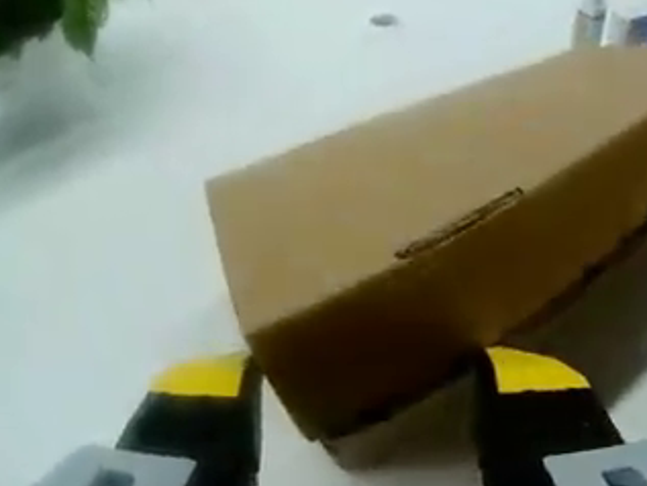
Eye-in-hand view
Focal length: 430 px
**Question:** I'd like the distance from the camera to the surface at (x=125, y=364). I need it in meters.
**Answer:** 0.264

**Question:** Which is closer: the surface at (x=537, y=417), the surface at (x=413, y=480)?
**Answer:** surface at (x=537, y=417)

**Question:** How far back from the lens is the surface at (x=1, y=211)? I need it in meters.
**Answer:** 0.384

